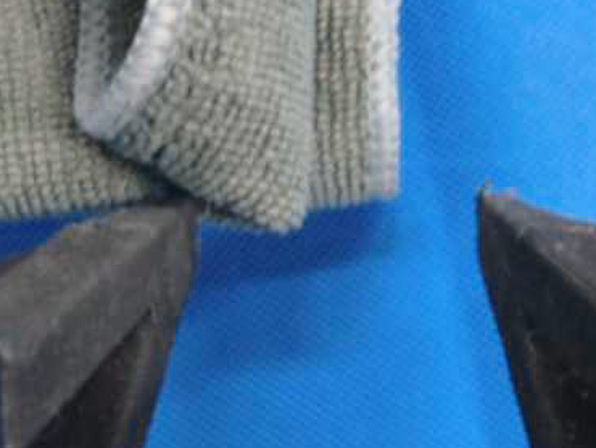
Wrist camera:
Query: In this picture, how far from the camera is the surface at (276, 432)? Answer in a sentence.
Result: The camera sees the surface at (276, 432) at a depth of 7.2 in.
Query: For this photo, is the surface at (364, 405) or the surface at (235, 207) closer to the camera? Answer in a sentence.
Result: Between the surface at (364, 405) and the surface at (235, 207), the one more in the foreground is the surface at (235, 207).
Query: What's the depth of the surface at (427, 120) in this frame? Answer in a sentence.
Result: In this image, the depth of the surface at (427, 120) is roughly 7.4 in.
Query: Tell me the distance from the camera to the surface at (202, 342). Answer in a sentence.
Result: The depth of the surface at (202, 342) is 7.2 in.
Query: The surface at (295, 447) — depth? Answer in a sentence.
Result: In camera coordinates, the surface at (295, 447) has a depth of 7.2 in.
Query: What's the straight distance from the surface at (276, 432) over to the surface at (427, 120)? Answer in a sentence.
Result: As the crow flies, the surface at (276, 432) to the surface at (427, 120) is 2.5 in.
